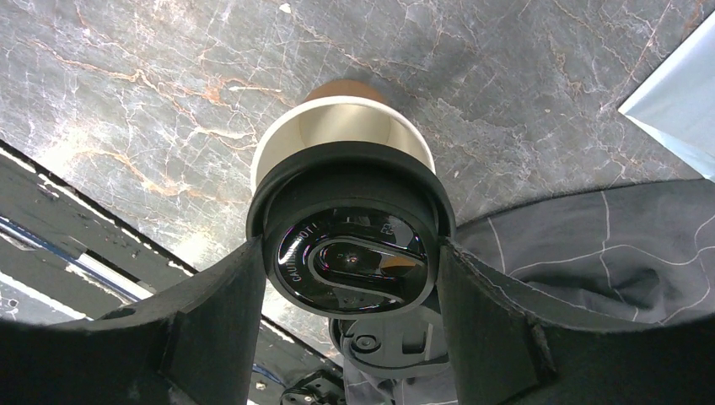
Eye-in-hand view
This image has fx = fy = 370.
1. Which of the two, the point at (540, 220) or the point at (369, 216), is further from the camera?
The point at (540, 220).
2. Relative to the camera, is the point at (580, 287) farther off than the point at (690, 75)? Write 1 for yes and 0 for no.
1
3. depth of the point at (37, 247)
Use inches.
Approximately 11.8 inches.
4. What's the depth of the point at (48, 166) in this frame? Use inches.
Approximately 10.4 inches.
5. What's the camera depth reading for the point at (229, 267)? Use inches.
Approximately 4.3 inches.
6. Estimate the distance that separates the point at (37, 247) and the point at (540, 220). Use inches.
Approximately 16.3 inches.
7. If I drew a straight line from the point at (690, 75) to the point at (48, 166), how long would it be? Use inches.
Approximately 17.1 inches.
